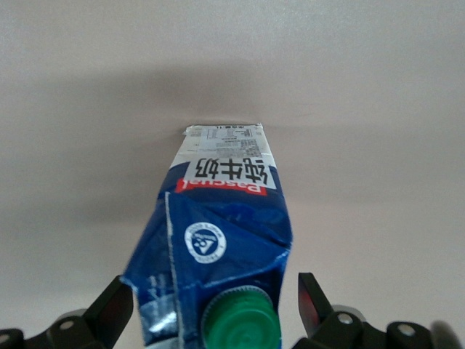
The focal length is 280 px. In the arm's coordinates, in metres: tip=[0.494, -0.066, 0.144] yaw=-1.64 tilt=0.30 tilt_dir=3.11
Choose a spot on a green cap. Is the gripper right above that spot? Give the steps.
Green cap: at (240, 320)
Where the gripper would land: (220, 176)
Error right in the image ≈ 0.012 m
Error up in the image ≈ 0.026 m, after correcting for the viewing angle (in raw pixels, the point is below the landing spot)
Image right, in the arm's axes = (cos(yaw), sin(yaw)) = (cos(-1.64), sin(-1.64)) = (-0.069, -0.998)
Image up, in the arm's axes = (-sin(yaw), cos(yaw)) = (0.998, -0.069)
Move = error right × image right + error up × image up = 0.012 × (-0.069, -0.998) + 0.026 × (0.998, -0.069) = (0.025, -0.014) m
Goal = tip + move = (0.494, -0.066) + (0.025, -0.014) = (0.519, -0.080) m
Length of the move = √(0.025² + (-0.014)²) = 0.029 m
Lined up (within 0.02 m)? 0.029 ≥ 0.02, so no
